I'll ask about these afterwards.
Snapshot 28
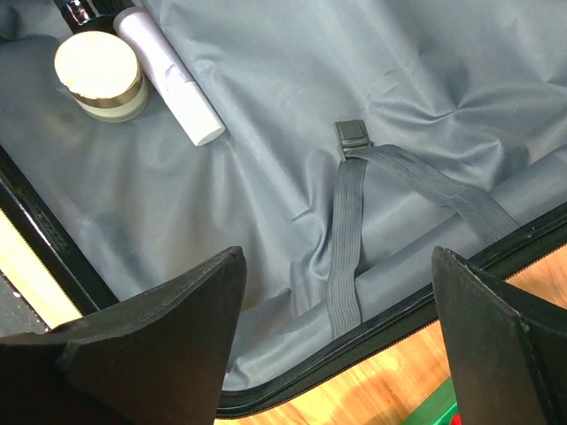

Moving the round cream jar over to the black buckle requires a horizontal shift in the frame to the right.
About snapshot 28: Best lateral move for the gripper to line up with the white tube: left.
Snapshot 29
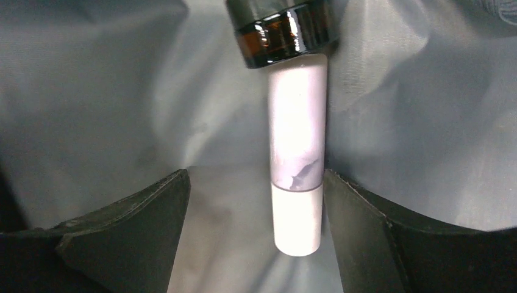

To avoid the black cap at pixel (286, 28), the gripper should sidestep left.
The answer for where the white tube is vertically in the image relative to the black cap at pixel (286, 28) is down.
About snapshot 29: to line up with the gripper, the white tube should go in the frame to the left.
